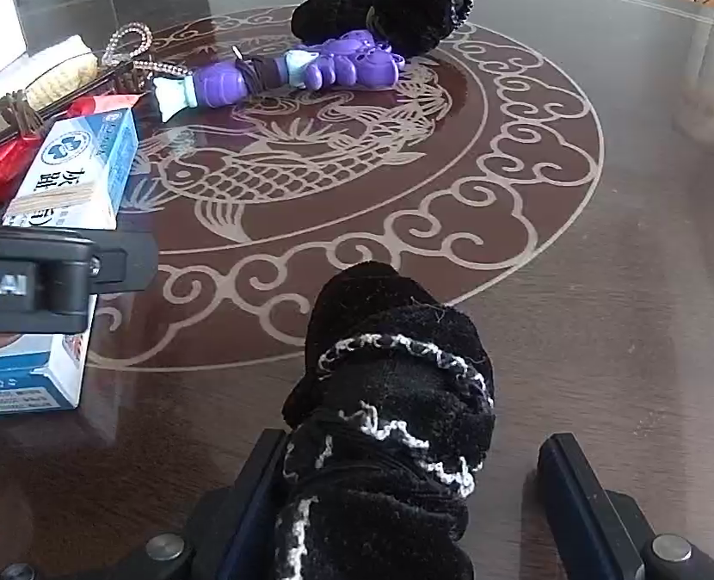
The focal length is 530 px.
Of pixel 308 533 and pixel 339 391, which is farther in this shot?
pixel 339 391

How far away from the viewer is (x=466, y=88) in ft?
0.842

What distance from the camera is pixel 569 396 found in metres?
0.133

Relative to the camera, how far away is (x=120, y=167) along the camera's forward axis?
0.671 feet

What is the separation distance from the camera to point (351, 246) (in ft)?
0.586

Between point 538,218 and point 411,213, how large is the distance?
0.047m

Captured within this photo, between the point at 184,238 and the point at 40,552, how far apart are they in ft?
0.392

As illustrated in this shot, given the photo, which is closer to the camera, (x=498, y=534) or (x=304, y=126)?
(x=498, y=534)

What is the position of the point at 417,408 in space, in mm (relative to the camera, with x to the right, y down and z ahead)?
(11, 21, 91)

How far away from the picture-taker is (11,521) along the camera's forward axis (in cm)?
11.7

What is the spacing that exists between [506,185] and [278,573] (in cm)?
16.6

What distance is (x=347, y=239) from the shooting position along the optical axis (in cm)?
18.1

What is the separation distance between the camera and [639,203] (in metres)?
0.187

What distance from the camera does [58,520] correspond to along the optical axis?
11.8 cm

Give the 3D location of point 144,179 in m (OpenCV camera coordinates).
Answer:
(-0.095, -0.049, 0.219)

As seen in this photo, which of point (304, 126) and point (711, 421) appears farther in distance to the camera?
point (304, 126)

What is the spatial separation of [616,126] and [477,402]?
7.69 inches
